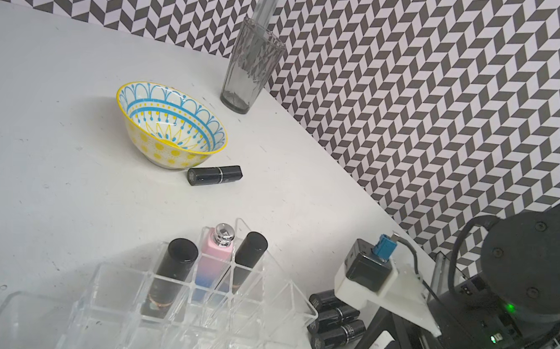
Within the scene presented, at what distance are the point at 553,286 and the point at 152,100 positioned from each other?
41.2cm

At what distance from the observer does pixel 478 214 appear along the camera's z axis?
598 mm

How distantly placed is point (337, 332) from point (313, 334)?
0.088 feet

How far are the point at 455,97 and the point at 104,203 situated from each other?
25.49 inches

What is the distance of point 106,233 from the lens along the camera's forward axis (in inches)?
10.09

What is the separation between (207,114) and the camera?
0.403 metres

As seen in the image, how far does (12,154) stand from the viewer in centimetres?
26.7

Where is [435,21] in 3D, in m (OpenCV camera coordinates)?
(0.317, -0.289, 0.597)

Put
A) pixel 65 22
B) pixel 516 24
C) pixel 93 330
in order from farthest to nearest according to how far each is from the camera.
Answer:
pixel 516 24 → pixel 65 22 → pixel 93 330

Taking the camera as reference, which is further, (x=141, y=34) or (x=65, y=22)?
(x=141, y=34)

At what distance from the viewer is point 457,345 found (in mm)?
210

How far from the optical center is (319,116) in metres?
0.758

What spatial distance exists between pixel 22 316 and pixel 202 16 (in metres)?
0.631

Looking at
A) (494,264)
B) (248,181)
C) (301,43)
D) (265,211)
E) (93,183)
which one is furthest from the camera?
(301,43)

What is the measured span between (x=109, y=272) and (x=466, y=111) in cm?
66.6

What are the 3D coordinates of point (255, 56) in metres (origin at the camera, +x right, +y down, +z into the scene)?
(-0.040, -0.189, 0.522)

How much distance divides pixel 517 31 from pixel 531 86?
0.316 feet

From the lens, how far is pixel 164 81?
51.5 centimetres

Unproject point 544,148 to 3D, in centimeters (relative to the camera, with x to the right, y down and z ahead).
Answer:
(50.7, -4.7, 52.6)

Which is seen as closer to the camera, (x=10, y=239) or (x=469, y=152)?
(x=10, y=239)

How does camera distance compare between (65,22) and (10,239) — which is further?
(65,22)

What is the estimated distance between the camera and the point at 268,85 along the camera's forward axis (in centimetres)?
82.5

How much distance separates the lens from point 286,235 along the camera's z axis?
1.276ft
